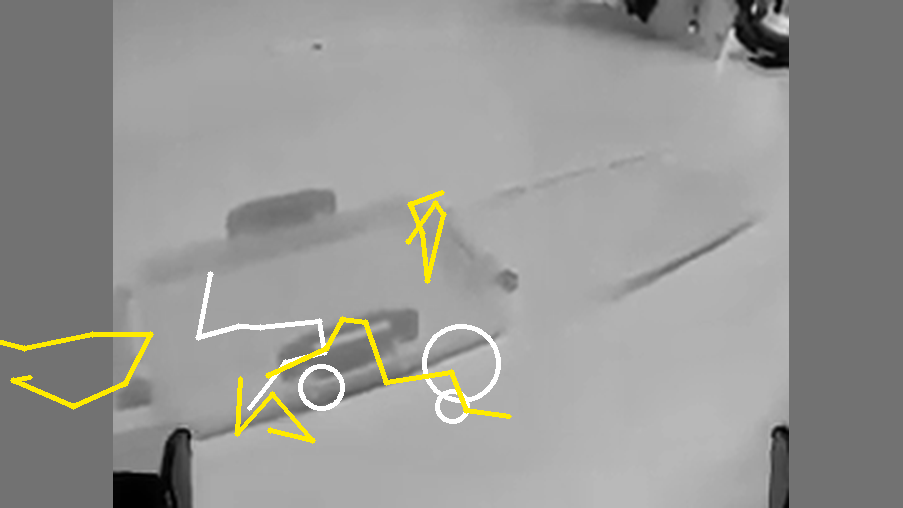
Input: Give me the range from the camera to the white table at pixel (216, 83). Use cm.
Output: 45.5
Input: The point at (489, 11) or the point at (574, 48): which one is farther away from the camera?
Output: point at (489, 11)
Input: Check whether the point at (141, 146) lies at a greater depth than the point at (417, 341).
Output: yes
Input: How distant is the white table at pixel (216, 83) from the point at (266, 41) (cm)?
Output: 14.4
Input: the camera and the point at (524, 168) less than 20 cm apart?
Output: no
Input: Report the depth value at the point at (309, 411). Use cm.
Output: 20.7
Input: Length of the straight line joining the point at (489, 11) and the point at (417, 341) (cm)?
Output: 68.8
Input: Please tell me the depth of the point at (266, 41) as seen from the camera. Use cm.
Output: 56.8
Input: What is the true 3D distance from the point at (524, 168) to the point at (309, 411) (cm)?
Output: 24.0
